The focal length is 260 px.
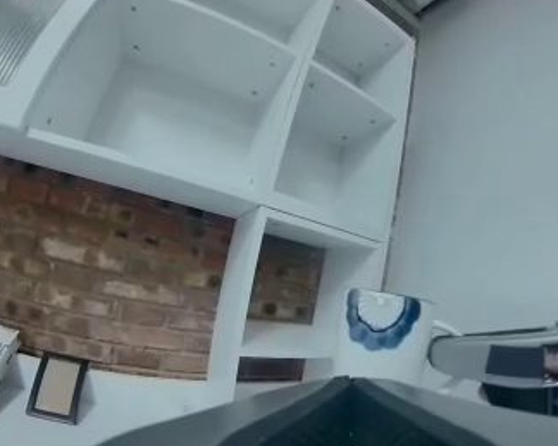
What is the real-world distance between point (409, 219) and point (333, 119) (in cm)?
50.2

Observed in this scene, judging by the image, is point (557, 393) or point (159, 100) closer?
point (557, 393)

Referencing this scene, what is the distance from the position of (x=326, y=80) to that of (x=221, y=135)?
301 mm

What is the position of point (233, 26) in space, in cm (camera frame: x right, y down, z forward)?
(-10.8, -38.6, 47.2)

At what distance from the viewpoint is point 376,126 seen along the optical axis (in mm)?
657

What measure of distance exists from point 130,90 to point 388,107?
2.218ft

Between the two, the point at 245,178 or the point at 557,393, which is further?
the point at 245,178

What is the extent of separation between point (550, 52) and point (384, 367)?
1137mm

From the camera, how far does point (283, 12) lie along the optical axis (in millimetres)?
700

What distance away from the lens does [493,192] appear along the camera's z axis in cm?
62.8

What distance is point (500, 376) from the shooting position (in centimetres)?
10.2

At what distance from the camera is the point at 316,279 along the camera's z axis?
2.714ft

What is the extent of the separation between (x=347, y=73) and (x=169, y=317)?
95.8 cm

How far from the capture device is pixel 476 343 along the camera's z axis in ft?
0.396

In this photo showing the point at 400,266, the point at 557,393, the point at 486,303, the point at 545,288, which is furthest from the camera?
the point at 400,266

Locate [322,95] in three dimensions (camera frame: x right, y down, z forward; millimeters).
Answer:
(95, -314, 606)

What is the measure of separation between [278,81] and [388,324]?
60.8cm

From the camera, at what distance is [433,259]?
77.2 centimetres

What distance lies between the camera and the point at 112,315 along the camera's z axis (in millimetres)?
628

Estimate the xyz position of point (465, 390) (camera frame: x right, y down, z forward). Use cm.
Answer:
(52.6, 49.8, 53.9)

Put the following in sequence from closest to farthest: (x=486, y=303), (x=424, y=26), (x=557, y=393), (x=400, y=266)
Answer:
(x=557, y=393) → (x=486, y=303) → (x=400, y=266) → (x=424, y=26)

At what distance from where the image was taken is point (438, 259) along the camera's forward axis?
753mm

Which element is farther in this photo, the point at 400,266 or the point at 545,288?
the point at 400,266
